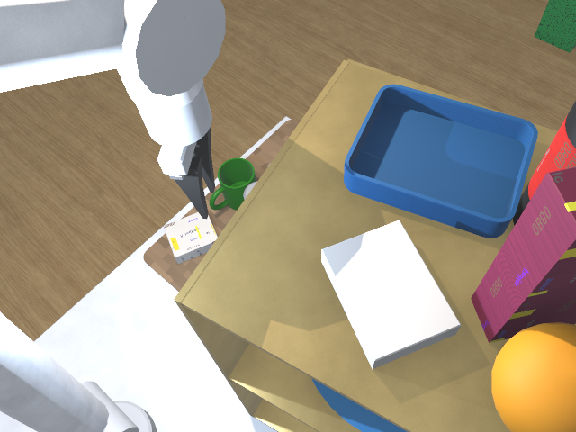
the camera and the mug at [233, 177] more than 2 m apart? No.
what's the real distance the mug at [233, 177] to the tray at [442, 159]
Report lengths in metres. Around 0.620 m.
Which one's nearer, point [317, 38] or the box at [190, 237]? The box at [190, 237].
is the camera less than 0.3 m away from the tray at [442, 159] No.
is point [33, 67] further away than 0.6 m from cam No.
If I'm looking through this camera, how far away is point [189, 236] in metres? Around 0.979 m.
Does the camera see point [574, 94] from a shorter distance than point [246, 184]? No.
